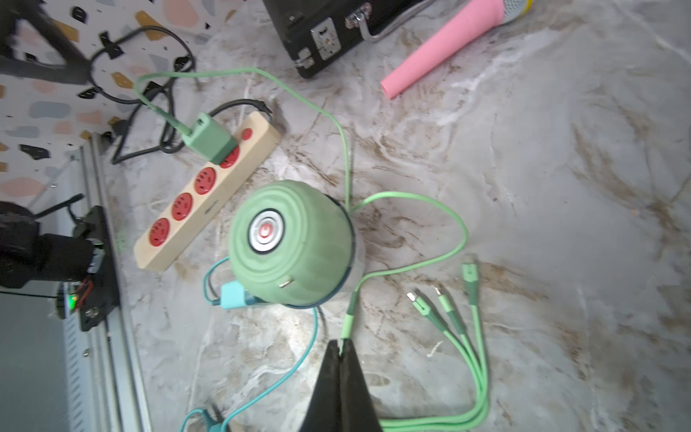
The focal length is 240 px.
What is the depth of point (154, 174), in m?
0.413
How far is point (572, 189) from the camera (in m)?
0.200
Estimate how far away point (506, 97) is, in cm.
24.0
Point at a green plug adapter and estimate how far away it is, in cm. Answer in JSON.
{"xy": [209, 140], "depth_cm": 28.6}
